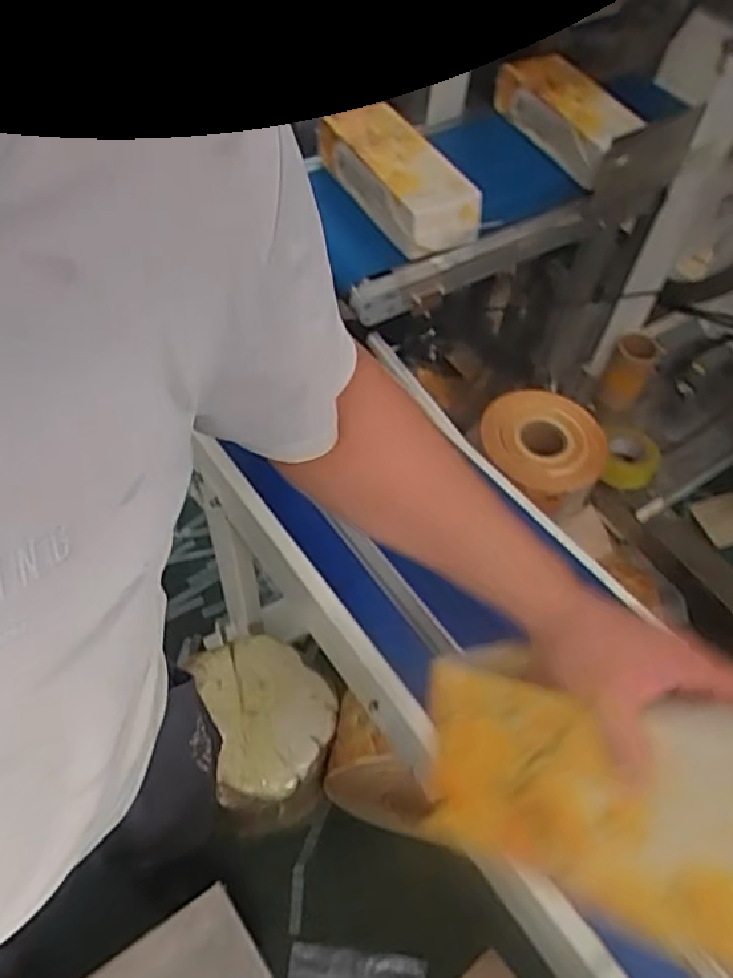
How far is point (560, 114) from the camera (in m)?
1.389
